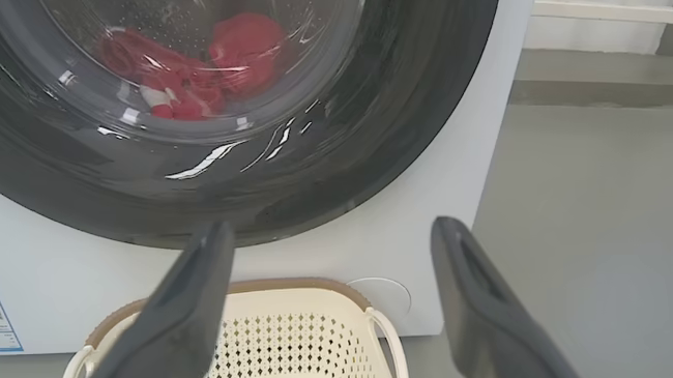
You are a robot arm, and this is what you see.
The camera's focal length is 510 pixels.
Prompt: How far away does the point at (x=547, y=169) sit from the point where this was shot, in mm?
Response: 1016 mm

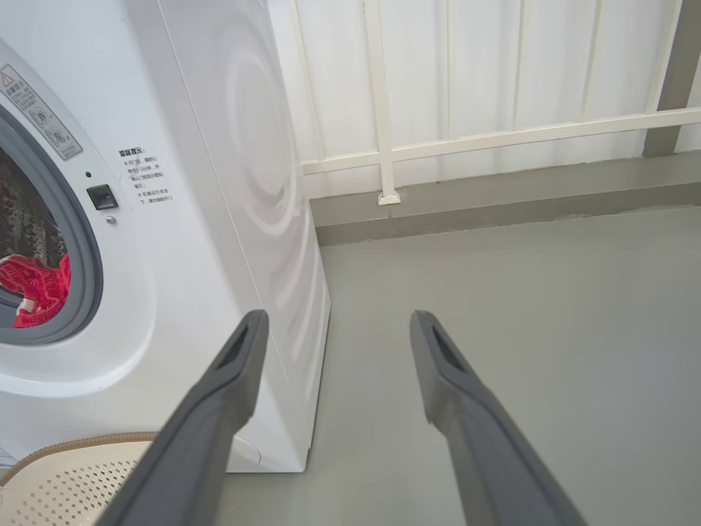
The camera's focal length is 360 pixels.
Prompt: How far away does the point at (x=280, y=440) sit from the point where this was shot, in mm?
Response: 460 mm

